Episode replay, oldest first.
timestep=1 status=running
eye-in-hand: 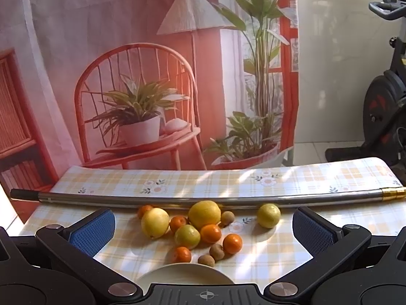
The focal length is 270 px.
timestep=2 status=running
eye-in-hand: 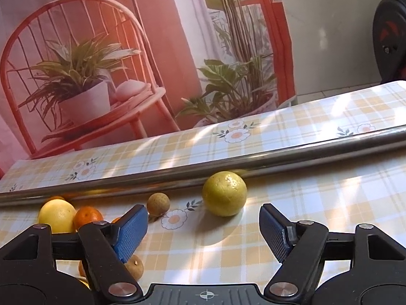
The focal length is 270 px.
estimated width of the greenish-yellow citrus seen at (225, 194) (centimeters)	4.7
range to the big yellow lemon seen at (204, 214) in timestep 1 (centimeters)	50.9
